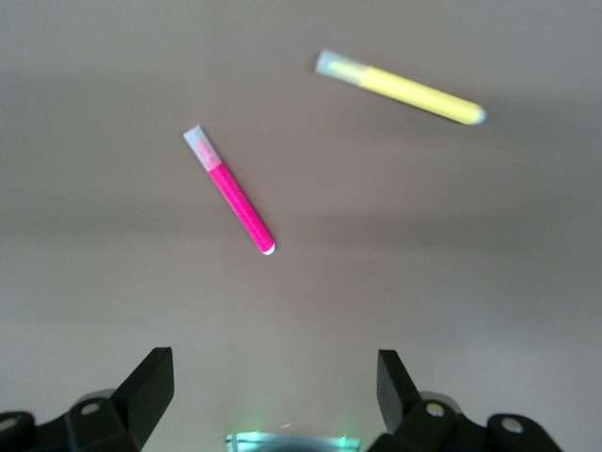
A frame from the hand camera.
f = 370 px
What's the camera depth reading for the surface at column 451, row 247?
[A] 71.2 cm
[B] 34.3 cm
B
Compute the norm of the vector from the surface at column 433, row 181 to the surface at column 568, row 85.
[A] 120.1 cm
[B] 25.3 cm
[C] 11.6 cm
[D] 55.2 cm
C
Is the surface at column 267, row 279 more distant from the camera than 68 cm?
[A] No
[B] Yes
A
